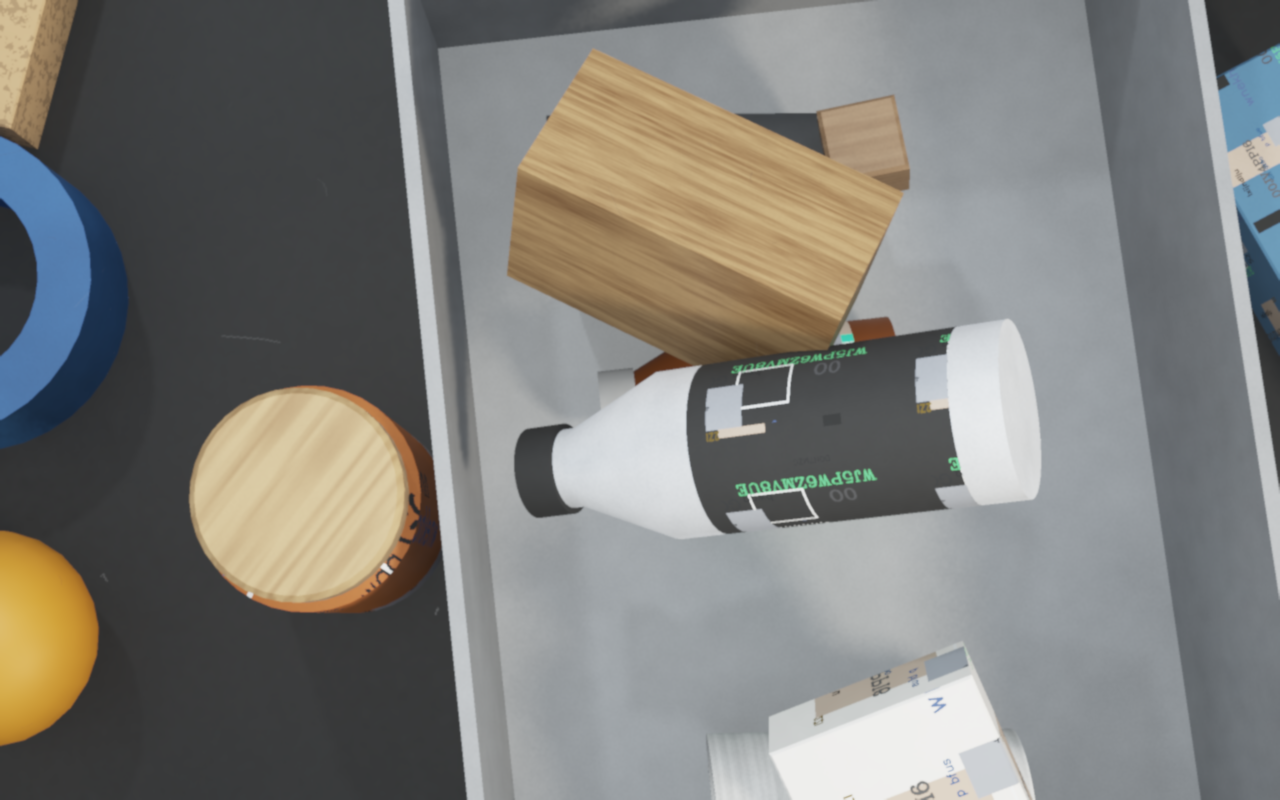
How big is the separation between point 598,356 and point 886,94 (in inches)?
5.90

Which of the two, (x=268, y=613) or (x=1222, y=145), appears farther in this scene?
(x=268, y=613)

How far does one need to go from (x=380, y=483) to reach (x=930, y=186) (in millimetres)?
257

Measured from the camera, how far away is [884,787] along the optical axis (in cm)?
58.7

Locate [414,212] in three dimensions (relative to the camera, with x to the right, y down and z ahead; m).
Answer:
(-0.071, -0.059, 0.583)

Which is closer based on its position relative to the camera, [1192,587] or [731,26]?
[1192,587]

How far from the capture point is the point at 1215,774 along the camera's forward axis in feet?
2.147

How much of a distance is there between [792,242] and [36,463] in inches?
12.40

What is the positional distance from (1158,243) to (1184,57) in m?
0.076

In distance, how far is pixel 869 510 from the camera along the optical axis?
556 millimetres

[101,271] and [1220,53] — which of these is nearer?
[101,271]

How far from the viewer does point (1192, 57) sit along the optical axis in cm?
59.3

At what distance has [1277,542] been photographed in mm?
570

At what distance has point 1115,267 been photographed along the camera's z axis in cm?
69.9

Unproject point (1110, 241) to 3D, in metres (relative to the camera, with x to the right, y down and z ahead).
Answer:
(0.179, -0.060, 0.701)

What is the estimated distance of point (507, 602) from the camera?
0.685 meters

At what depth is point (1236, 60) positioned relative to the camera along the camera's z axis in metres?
0.712
